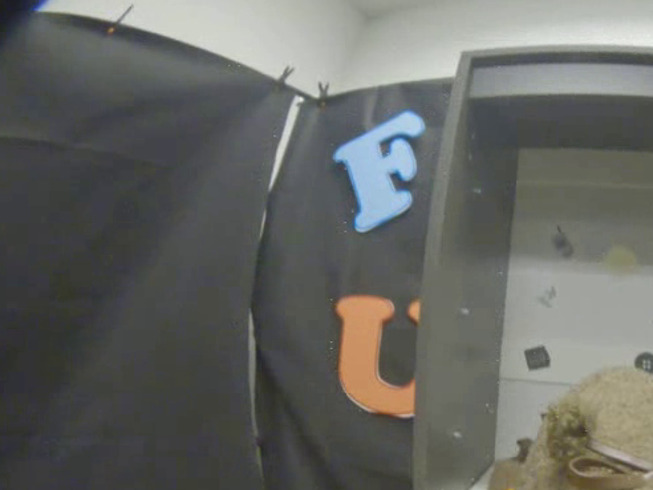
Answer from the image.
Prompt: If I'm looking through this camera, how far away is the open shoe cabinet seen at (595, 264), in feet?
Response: 1.9 ft

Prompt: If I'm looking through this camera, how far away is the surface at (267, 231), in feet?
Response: 4.3 ft

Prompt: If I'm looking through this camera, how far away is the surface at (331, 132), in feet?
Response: 4.4 ft

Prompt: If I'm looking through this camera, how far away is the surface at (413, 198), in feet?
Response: 3.6 ft

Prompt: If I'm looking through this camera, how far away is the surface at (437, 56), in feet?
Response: 4.6 ft

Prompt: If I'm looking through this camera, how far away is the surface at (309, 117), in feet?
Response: 4.6 ft

